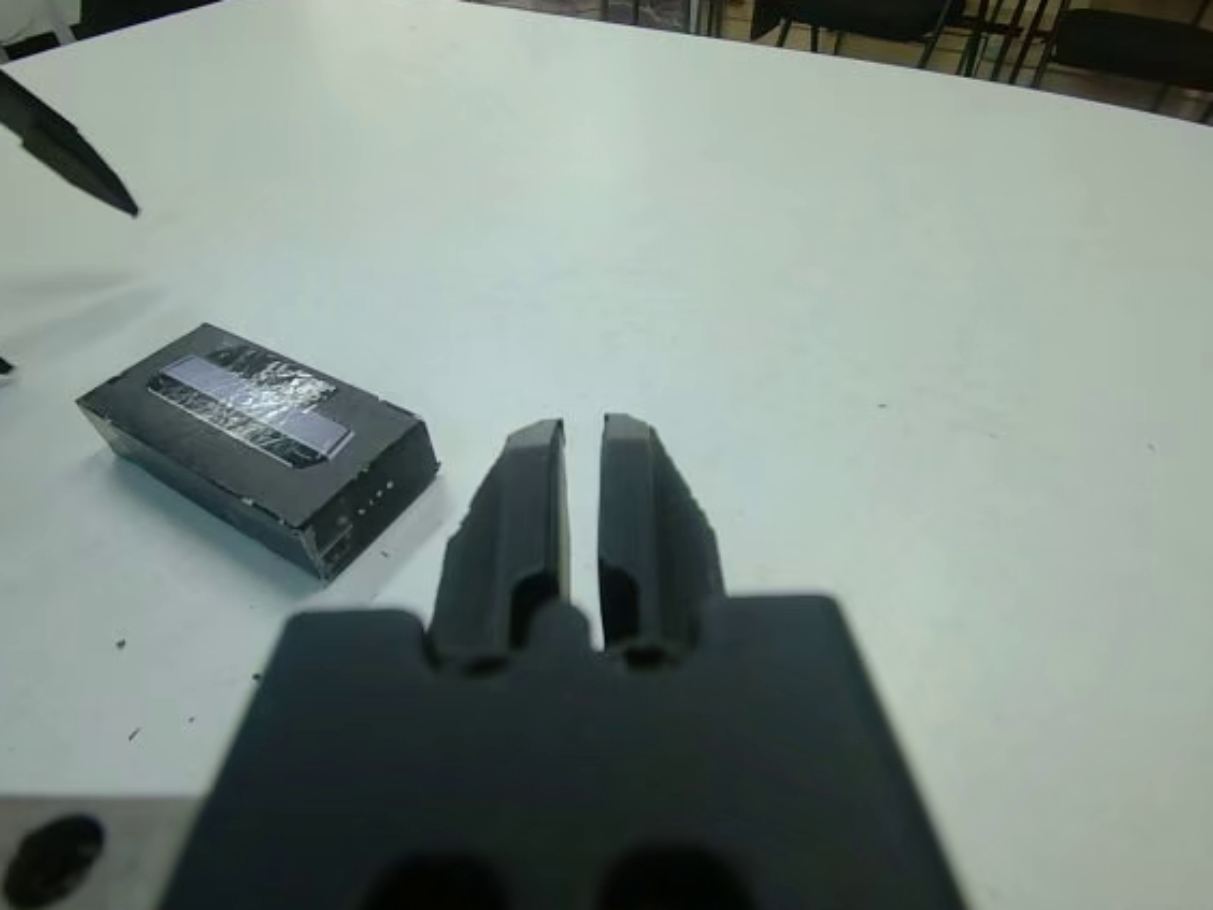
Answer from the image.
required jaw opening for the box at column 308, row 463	5.8 cm
